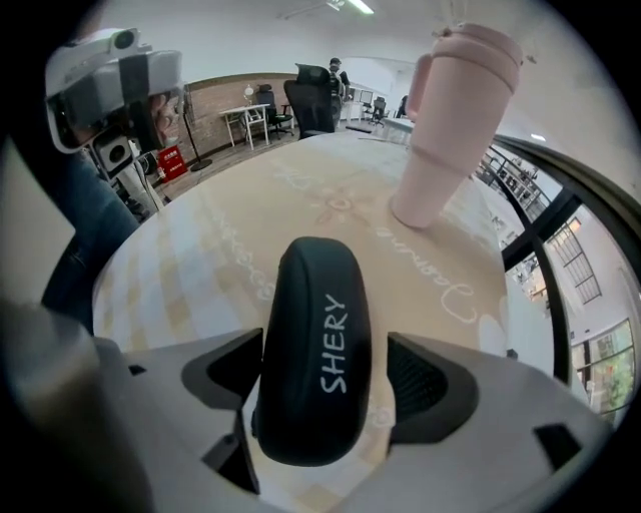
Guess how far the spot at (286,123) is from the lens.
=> About 256 cm from the camera.
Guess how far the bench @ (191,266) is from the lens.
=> About 15 cm from the camera.
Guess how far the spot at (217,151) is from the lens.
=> About 201 cm from the camera.
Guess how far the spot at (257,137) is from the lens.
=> About 235 cm from the camera.
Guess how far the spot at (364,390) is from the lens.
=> About 6 cm from the camera.
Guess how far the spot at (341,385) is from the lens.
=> About 6 cm from the camera.
